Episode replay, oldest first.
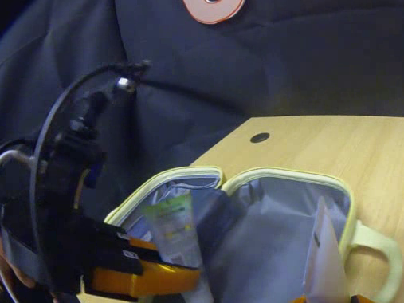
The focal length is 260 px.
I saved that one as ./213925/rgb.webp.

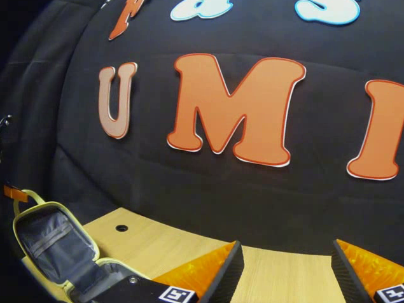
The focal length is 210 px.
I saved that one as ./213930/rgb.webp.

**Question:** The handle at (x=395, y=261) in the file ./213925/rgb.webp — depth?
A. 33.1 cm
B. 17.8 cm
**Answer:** B

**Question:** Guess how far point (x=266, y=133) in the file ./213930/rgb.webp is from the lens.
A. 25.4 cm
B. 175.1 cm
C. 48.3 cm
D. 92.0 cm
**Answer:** C

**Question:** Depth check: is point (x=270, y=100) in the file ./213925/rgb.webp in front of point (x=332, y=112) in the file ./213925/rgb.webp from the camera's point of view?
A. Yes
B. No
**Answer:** B

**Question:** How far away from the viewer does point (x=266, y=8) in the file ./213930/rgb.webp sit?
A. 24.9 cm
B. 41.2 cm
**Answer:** B

